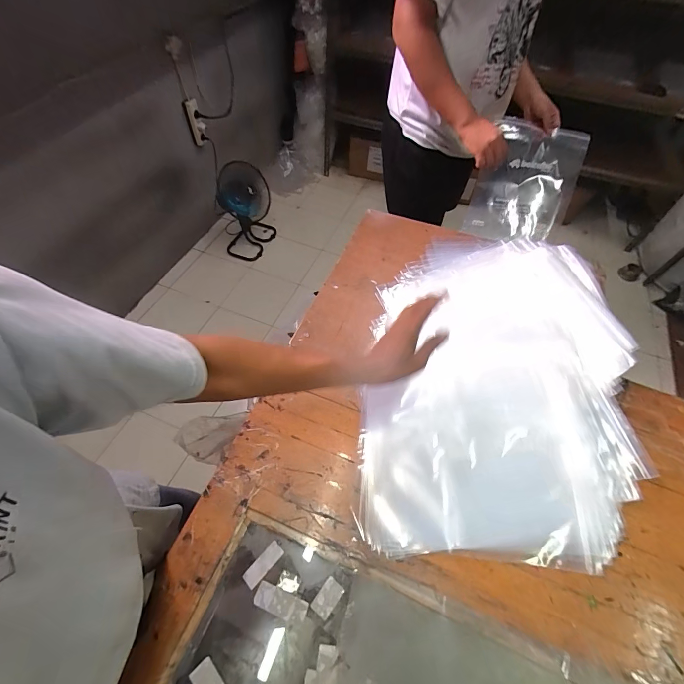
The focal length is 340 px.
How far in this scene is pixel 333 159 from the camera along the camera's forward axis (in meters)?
2.28

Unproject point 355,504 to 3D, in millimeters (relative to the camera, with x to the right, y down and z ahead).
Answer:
(21, 245, 514)

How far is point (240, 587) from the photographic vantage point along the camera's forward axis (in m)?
0.45

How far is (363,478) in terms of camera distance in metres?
0.54

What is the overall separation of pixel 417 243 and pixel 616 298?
139.8 cm

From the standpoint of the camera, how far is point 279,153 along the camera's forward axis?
209.9 centimetres

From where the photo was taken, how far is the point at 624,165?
1.81 meters

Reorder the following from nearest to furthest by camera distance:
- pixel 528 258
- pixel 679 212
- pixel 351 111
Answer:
pixel 528 258
pixel 679 212
pixel 351 111

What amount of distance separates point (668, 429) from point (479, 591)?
440 millimetres

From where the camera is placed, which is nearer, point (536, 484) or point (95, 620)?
point (95, 620)

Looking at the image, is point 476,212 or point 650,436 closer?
point 650,436

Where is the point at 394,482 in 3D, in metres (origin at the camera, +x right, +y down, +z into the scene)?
(0.083, 0.221, 0.535)

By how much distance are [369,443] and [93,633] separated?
1.264 feet

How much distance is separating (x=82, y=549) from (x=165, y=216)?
1.79 metres

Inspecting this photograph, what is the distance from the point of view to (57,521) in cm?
24.1

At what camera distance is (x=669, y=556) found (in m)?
0.49

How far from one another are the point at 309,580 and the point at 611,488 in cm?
47.0

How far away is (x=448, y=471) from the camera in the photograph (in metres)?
0.54

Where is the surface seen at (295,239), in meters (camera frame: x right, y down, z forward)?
(-0.260, -0.565, 1.884)

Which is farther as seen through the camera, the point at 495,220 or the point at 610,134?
the point at 610,134

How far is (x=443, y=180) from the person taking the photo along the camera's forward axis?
1079mm

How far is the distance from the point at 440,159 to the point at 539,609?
105.7 centimetres

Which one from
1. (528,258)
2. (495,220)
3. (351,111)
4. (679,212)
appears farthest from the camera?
(351,111)
